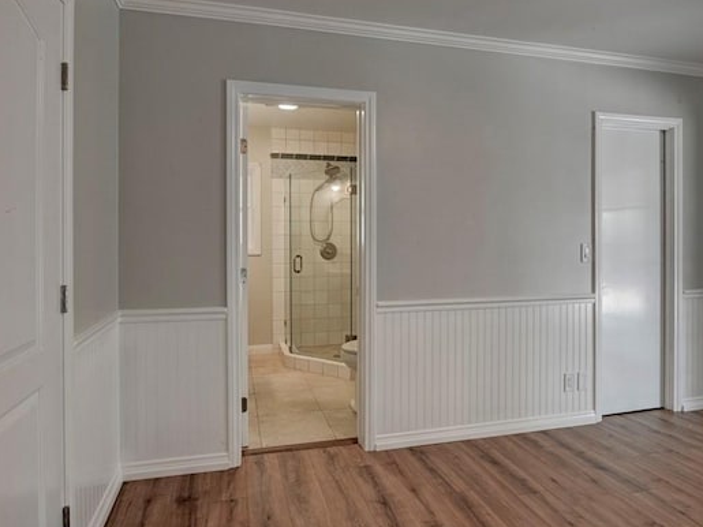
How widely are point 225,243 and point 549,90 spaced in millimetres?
2277

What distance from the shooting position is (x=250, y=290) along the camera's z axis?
510 centimetres

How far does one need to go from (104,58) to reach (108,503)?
2.02 meters

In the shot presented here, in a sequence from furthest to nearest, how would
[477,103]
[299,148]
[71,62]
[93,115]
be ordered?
[299,148] > [477,103] > [93,115] > [71,62]

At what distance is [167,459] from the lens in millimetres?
2441

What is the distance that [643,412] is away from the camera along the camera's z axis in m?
3.38

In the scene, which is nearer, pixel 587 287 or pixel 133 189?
pixel 133 189

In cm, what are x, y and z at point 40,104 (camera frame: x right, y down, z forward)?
(-93, -48, 137)

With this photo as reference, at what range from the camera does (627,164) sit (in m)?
3.33

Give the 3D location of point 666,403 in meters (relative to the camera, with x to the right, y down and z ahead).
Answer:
(2.32, 1.03, 3.45)

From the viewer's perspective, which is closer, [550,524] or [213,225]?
[550,524]

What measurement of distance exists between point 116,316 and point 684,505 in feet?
9.39

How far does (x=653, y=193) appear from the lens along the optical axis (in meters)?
3.40

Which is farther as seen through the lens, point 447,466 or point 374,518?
point 447,466

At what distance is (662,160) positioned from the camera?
3412 millimetres

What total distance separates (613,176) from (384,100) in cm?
178

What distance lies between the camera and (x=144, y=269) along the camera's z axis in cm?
239

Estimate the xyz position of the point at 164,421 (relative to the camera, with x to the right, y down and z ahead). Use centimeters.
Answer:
(-99, 84, 244)

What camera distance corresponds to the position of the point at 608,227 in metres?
3.27

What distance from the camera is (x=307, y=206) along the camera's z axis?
505cm

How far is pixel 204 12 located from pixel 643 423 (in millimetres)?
3738

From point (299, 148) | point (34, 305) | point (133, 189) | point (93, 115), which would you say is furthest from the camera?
point (299, 148)

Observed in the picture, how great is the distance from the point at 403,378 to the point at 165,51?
2254 mm
